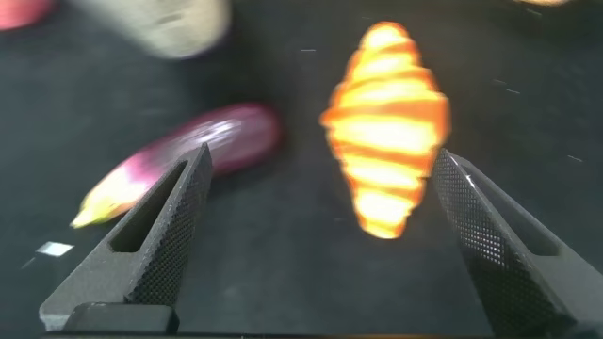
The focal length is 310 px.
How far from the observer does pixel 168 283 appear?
0.284 ft

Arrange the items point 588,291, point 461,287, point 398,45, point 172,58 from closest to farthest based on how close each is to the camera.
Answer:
point 588,291 → point 398,45 → point 172,58 → point 461,287

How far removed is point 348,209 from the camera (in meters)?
0.244

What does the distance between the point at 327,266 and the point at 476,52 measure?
205 millimetres

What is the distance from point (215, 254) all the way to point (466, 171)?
0.199 meters

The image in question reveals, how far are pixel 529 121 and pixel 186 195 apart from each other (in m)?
0.264

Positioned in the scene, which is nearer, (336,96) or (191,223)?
(191,223)

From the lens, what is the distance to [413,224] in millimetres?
245

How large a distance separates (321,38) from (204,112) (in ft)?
0.348

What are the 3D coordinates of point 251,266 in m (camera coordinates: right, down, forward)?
(-0.039, 0.075, 0.246)

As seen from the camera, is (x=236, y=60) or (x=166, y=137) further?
(x=236, y=60)

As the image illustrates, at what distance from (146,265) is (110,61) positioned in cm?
21.6

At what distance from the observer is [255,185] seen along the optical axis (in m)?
0.241

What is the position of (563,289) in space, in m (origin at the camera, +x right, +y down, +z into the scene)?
(0.060, 0.026, 0.069)

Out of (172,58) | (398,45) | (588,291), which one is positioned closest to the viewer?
(588,291)

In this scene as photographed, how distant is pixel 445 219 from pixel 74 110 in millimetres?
303

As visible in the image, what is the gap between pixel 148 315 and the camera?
0.063 meters

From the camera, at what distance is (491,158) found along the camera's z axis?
0.794ft

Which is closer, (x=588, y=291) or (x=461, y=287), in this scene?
(x=588, y=291)

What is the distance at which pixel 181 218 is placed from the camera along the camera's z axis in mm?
98

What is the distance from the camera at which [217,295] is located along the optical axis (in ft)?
0.814

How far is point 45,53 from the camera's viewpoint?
0.229 meters

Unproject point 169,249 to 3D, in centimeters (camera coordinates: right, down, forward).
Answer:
(-3.7, 2.2, 8.8)
